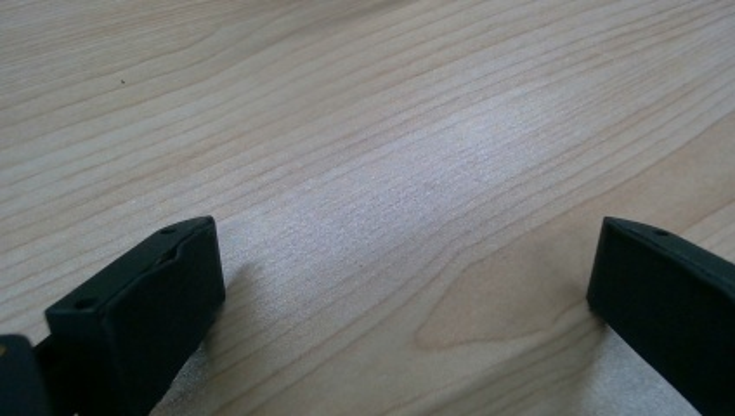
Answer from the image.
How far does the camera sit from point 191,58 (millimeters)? 135
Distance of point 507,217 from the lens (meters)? 0.108
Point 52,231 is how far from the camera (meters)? 0.106
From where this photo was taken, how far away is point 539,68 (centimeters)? 13.3
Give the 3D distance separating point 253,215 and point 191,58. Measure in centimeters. 7.0
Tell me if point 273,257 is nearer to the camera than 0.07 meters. No
